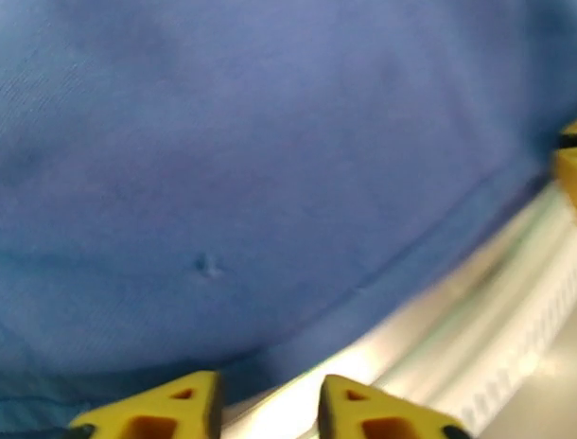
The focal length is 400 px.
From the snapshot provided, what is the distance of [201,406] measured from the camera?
0.239ft

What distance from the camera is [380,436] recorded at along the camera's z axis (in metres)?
0.07

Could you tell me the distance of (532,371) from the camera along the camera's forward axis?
184 mm

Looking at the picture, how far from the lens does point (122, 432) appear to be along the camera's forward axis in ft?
0.20

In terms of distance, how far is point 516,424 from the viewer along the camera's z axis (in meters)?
0.17

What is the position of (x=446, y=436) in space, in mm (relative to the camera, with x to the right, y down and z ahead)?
(29, 40, 60)

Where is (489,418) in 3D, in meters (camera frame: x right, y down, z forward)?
(0.108, 0.108, 0.170)

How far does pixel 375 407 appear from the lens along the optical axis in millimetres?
73

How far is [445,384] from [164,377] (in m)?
0.13

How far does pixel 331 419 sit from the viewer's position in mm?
71

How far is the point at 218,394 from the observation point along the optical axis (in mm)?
85

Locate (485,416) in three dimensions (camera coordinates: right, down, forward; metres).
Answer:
(0.104, 0.105, 0.169)

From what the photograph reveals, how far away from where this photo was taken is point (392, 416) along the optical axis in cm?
7.1
